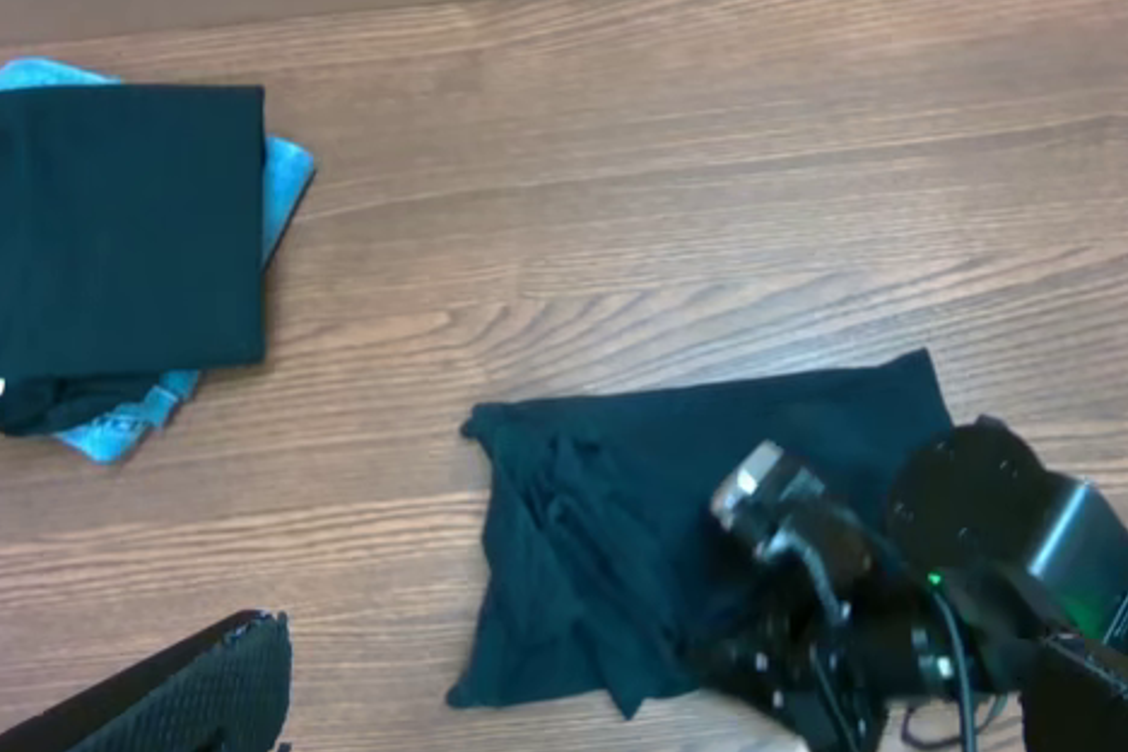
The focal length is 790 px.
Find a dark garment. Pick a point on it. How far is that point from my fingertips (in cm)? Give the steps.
Where the fingertips would meet: pixel (655, 658), depth ≈ 9.5 cm
Dark garment: pixel (78, 189), depth ≈ 44.6 cm
Forward = object depth - fingertip depth = 44.6 - 9.5 = 35.1 cm
Right of the fingertips ≈ -33.6 cm
Down from the fingertips ≈ -14.4 cm
Distance = sqrt(forward^2 + right^2 + down^2) = sqrt(35.1^2 + (-33.6)^2 + (-14.4)^2) = 50.7 cm
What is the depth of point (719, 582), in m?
0.472
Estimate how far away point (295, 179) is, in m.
0.525
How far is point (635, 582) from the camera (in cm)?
46.7
